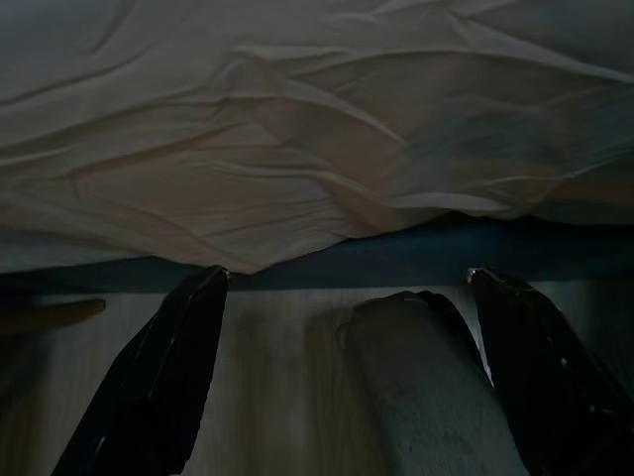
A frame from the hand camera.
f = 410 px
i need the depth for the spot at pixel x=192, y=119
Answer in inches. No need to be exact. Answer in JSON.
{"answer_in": 7}
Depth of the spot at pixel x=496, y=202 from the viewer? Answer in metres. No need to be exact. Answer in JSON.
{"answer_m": 0.25}
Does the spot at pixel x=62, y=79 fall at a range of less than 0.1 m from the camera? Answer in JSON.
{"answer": false}
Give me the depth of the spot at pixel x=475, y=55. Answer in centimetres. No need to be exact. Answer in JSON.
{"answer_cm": 14}
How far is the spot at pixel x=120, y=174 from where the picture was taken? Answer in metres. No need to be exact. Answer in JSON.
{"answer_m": 0.21}
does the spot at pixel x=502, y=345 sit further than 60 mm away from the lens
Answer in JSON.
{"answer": true}
